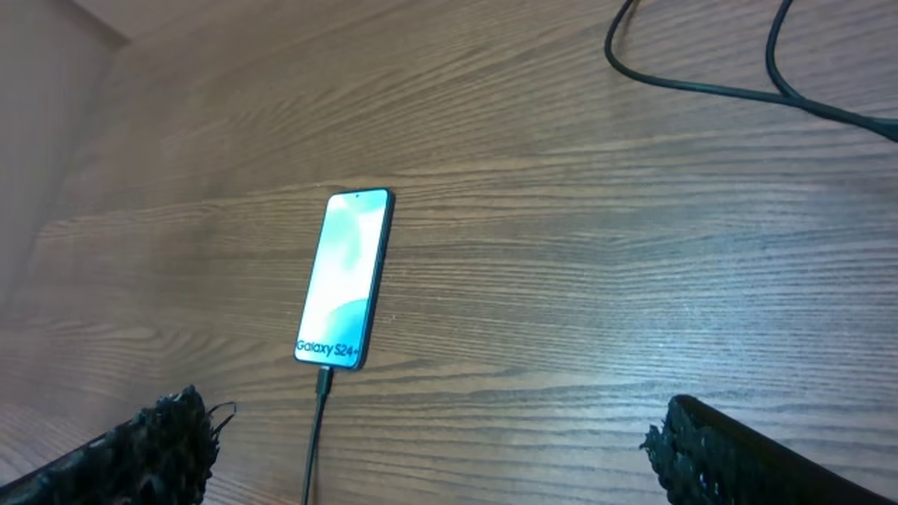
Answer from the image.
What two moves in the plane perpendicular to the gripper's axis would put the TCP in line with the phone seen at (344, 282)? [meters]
left by 0.089 m, down by 0.118 m
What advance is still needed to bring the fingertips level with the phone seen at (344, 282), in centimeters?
27.6 cm
